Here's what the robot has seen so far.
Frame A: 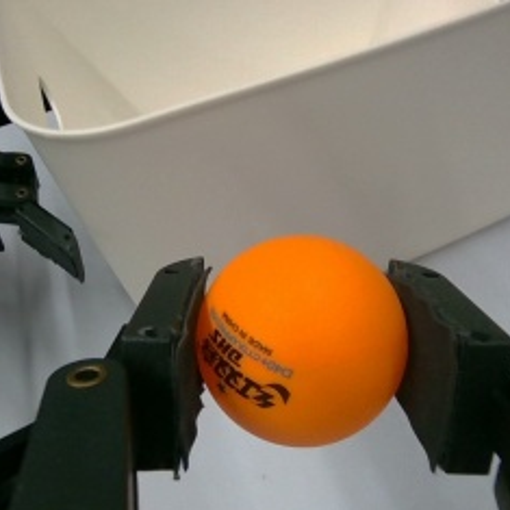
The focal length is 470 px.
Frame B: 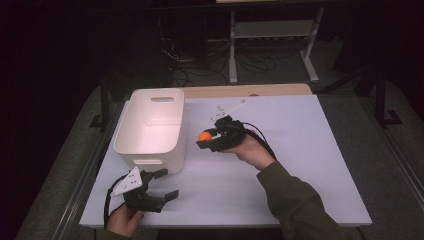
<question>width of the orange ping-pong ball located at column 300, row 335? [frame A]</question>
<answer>About 3.3 cm, judging by the image.</answer>
